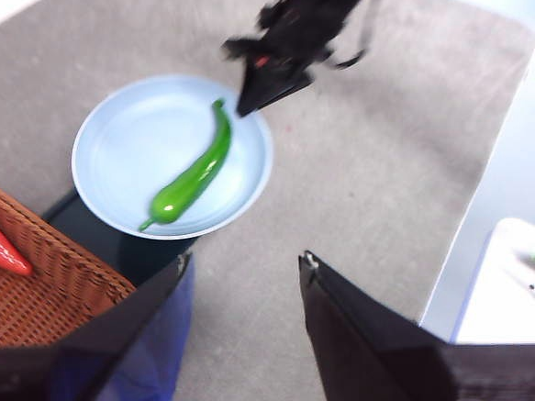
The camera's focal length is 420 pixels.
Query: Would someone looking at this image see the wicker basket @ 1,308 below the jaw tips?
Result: Yep.
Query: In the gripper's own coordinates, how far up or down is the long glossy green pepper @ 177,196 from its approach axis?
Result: Down 0.105 m.
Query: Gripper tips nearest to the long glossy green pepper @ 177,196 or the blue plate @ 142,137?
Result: The long glossy green pepper.
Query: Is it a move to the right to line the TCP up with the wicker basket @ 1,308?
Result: Nope.
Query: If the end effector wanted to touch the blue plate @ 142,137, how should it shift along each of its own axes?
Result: Left 0.131 m; down 0.057 m; forward 0.387 m.
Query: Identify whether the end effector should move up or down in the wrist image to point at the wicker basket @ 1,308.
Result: Down.
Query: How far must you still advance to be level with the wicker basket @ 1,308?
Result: About 0.235 m.
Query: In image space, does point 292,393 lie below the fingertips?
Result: Yep.
